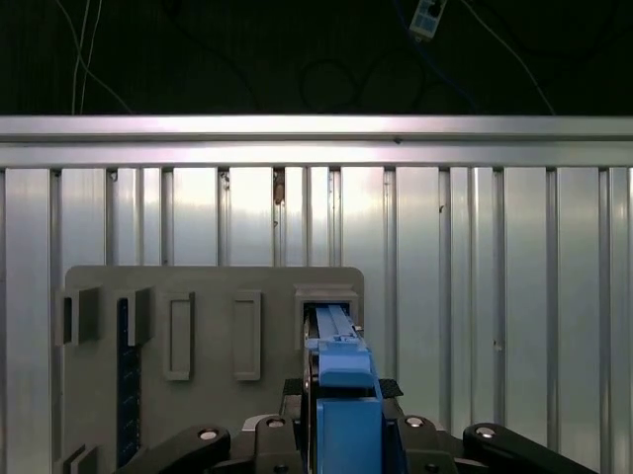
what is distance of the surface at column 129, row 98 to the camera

43.7 in.

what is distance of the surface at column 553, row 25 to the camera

44.5 in.

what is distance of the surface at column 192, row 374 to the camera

10.5 in.

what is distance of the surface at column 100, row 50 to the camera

43.7 in.

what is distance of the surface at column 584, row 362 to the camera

11.2 in.

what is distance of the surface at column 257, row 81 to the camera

43.9 in.

